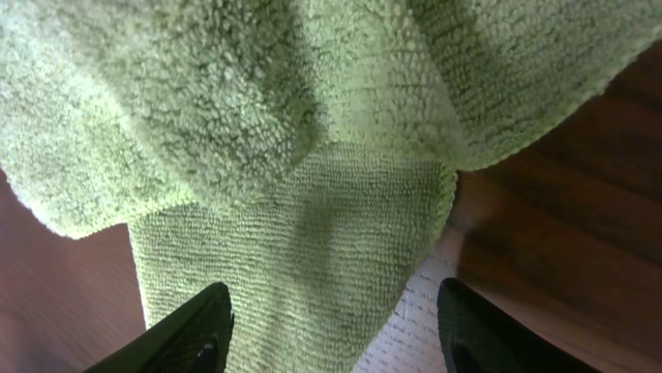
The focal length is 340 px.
The side of the gripper that the green cloth seen at (261, 127) is on is the left.
From where the picture was taken, the green cloth seen at (261, 127) is about 8 centimeters away.
In the tool frame, the up-or-down offset from the tool line to the green cloth seen at (261, 127) is 5 centimeters up.
